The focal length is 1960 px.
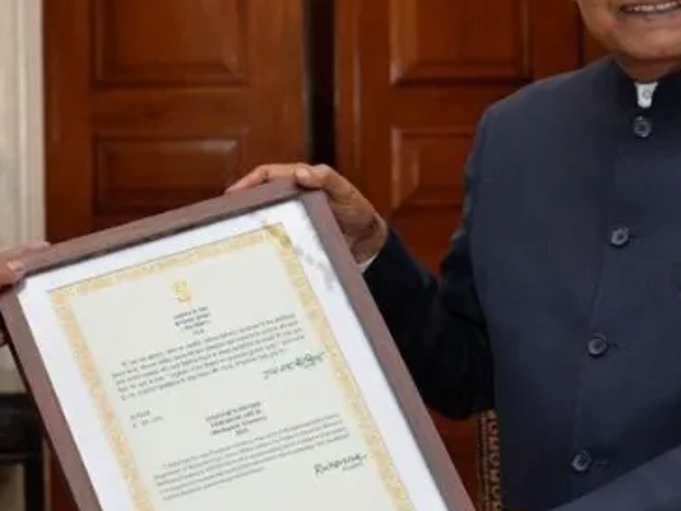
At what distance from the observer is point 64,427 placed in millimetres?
2269

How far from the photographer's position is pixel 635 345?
2.25 meters

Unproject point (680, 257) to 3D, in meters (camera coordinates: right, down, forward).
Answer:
(0.39, 0.00, 2.26)

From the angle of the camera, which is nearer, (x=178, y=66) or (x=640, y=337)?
(x=640, y=337)

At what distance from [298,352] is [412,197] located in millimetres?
4031

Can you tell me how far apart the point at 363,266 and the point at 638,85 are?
17.7 inches

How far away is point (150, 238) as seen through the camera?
2.38 meters

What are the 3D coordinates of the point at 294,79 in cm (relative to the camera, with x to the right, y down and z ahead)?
(-15, -57, 634)

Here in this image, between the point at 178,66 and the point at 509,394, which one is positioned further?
the point at 178,66

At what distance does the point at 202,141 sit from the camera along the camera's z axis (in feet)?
20.7

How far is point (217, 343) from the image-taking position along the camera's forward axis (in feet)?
7.70

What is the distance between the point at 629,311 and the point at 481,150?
38 centimetres

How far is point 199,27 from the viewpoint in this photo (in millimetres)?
6314

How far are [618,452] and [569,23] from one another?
13.9 ft

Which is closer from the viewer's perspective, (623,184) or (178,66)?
(623,184)

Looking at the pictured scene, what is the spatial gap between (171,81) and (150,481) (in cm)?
416

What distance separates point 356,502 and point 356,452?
63 millimetres

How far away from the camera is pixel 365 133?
20.9 ft

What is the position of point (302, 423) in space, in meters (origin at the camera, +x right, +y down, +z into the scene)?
(-0.05, 0.20, 2.32)

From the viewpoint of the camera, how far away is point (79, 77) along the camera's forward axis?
20.8 feet

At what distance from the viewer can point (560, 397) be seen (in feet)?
7.57
